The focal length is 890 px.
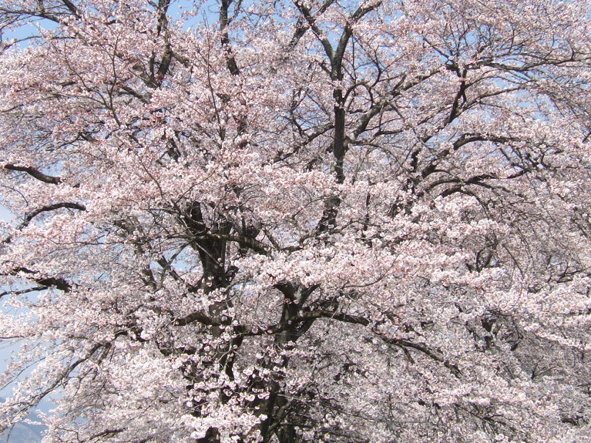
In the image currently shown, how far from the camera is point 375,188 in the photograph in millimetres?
14679

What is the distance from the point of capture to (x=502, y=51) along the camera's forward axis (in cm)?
1705

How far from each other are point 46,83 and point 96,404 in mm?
6182

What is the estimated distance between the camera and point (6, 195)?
1751cm

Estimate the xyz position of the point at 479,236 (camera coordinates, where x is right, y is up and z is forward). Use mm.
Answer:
(3658, -293, 17735)

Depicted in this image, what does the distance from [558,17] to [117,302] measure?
996 centimetres

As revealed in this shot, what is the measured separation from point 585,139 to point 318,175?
240 inches

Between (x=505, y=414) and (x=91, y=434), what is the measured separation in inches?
331

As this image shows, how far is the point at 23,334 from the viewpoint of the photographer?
13364 mm

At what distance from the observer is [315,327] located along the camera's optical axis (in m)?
17.4

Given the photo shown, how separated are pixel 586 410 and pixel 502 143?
404 inches

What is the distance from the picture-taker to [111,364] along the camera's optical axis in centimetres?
1376

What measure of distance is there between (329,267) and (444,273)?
169cm

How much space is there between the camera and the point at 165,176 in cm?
1398

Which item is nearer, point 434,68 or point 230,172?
point 230,172

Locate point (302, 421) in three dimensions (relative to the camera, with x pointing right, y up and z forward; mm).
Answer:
(132, -3853, 17083)

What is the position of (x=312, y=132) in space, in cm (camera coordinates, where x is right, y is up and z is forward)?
(37, 193, 1940)

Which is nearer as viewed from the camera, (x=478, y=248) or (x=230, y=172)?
(x=230, y=172)

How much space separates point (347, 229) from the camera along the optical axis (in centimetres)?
1500

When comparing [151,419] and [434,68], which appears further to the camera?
[434,68]

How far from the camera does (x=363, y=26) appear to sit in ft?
53.1
